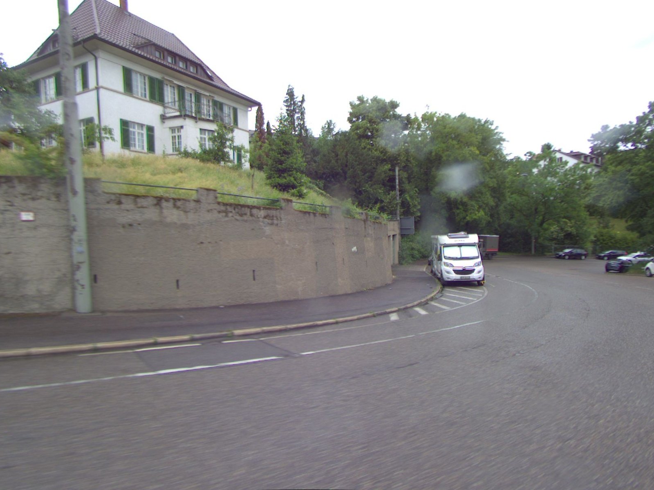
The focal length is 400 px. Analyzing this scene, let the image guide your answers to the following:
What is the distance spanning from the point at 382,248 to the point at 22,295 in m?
16.0

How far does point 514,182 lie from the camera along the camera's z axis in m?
62.2

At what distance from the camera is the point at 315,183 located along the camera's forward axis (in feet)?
131

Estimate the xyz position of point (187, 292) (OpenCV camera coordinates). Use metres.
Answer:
(-3.82, 1.27, 10.86)

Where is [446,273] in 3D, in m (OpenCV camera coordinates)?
(6.06, 1.38, 20.79)

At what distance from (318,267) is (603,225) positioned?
221ft

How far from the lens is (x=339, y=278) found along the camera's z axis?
1590 centimetres

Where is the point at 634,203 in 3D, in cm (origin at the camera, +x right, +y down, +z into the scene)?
(2842, -369, 3854)

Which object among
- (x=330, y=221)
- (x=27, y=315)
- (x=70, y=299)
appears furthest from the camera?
(x=330, y=221)

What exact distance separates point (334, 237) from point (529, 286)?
8889 mm

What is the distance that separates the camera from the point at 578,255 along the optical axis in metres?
60.0

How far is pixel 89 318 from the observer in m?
8.27

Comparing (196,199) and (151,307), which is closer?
(151,307)

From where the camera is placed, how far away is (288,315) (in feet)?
32.4

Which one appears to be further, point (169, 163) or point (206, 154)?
point (206, 154)

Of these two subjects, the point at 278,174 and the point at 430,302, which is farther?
the point at 278,174

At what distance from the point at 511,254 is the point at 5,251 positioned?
5810 centimetres

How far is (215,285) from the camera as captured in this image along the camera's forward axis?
449 inches

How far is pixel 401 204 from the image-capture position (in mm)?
46282

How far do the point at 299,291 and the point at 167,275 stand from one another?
4721 mm

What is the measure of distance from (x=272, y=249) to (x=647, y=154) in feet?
102

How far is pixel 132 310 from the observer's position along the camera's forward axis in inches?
368

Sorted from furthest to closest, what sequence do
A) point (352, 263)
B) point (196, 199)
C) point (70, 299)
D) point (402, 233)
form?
point (402, 233), point (352, 263), point (196, 199), point (70, 299)
